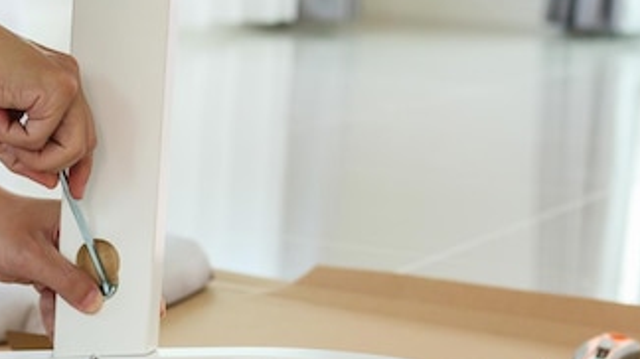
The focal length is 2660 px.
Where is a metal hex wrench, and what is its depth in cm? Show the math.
Location: (87, 237)
Edges: (62, 170), (111, 296)
Apparent span = √((111 - 62)² + (296 - 170)²) = 135 px
True span ≈ 8.1 cm
Distance = focal length × true span / apparent span = 2660 × 8.1 / 135 = 159.6 cm
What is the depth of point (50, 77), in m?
1.444
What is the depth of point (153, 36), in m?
1.547
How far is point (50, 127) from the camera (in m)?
1.473
